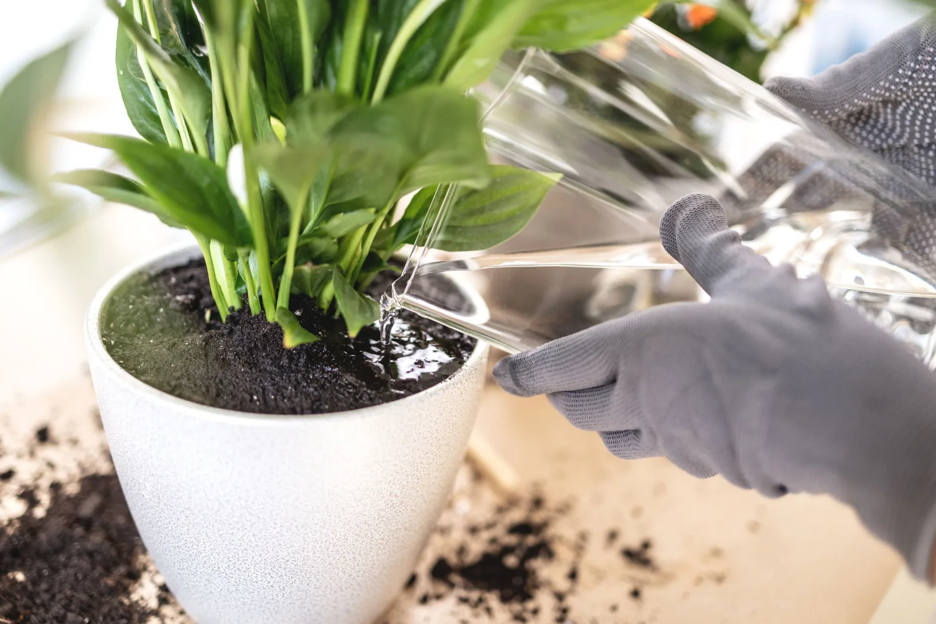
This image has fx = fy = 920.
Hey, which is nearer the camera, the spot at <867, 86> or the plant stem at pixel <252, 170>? plant stem at pixel <252, 170>
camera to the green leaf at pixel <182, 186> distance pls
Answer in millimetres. 343
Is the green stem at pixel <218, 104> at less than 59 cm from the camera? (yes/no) yes
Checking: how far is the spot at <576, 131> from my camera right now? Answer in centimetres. 48.6
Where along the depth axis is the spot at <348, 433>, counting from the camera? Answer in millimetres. 378
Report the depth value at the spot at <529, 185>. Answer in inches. 16.8
